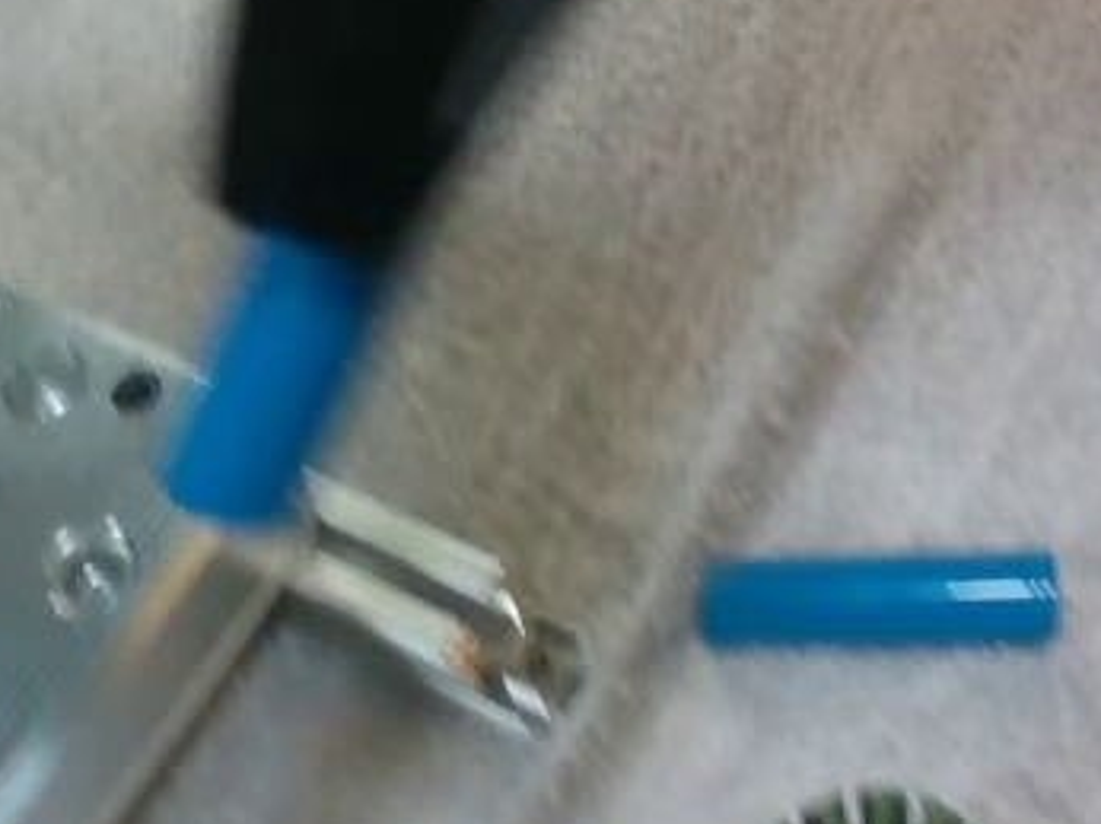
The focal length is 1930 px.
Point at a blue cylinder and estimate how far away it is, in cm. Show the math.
Position in the image: (803, 599)
Opposite edges: (701, 601), (1060, 597)
Apparent span = √((1060 − 701)² + (601 − 597)²) = 359 px
Actual span ≈ 6.5 cm
Depth = focal length × actual span / apparent span = 1930 × 6.5 / 359 = 34.9 cm
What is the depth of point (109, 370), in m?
0.39
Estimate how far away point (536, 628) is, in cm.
38.6
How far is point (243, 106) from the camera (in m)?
0.17
